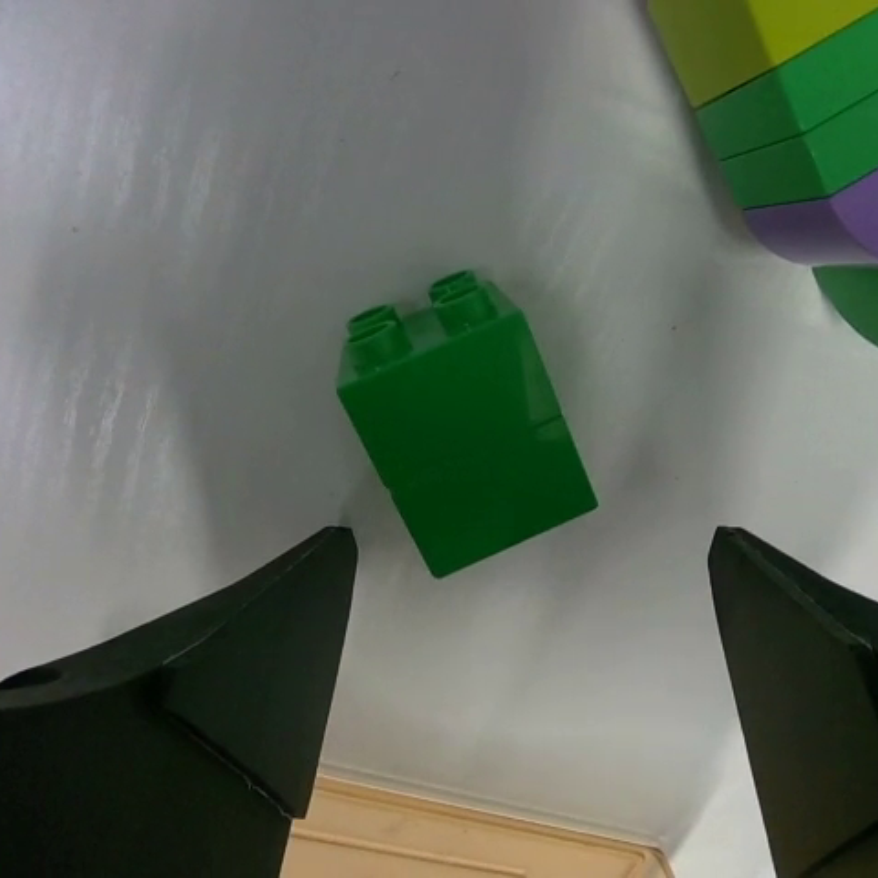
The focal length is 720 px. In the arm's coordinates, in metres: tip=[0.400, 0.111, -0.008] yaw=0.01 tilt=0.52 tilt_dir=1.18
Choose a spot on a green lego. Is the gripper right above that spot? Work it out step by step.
Green lego: at (445, 392)
Going straight down, the gripper lands at: (517, 525)
Error right in the image ≈ -0.018 m
Error up in the image ≈ 0.041 m
Image right, in the arm's axes = (cos(yaw), sin(yaw)) = (cos(0.01), sin(0.01)) = (1.000, 0.010)
Image up, in the arm's axes = (-sin(yaw), cos(yaw)) = (-0.010, 1.000)
Move = error right × image right + error up × image up = -0.018 × (1.000, 0.010) + 0.041 × (-0.010, 1.000) = (-0.018, 0.041) m
Goal = tip + move = (0.400, 0.111) + (-0.018, 0.041) = (0.382, 0.152) m
Length of the move = √((-0.018)² + 0.041²) = 0.045 m
Lined up (within 0.02 m)? 0.045 ≥ 0.02, so no
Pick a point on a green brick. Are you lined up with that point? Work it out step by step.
Green brick: at (811, 165)
Going straight down, the gripper lands at: (517, 525)
Error right in the image ≈ 0.036 m
Error up in the image ≈ 0.075 m
Image right, in the arm's axes = (cos(yaw), sin(yaw)) = (cos(0.01), sin(0.01)) = (1.000, 0.010)
Image up, in the arm's axes = (-sin(yaw), cos(yaw)) = (-0.010, 1.000)
Move = error right × image right + error up × image up = 0.036 × (1.000, 0.010) + 0.075 × (-0.010, 1.000) = (0.035, 0.075) m
Goal = tip + move = (0.400, 0.111) + (0.035, 0.075) = (0.435, 0.186) m
Length of the move = √(0.035² + 0.075²) = 0.083 m
Lined up (within 0.02 m)? 0.083 ≥ 0.02, so no
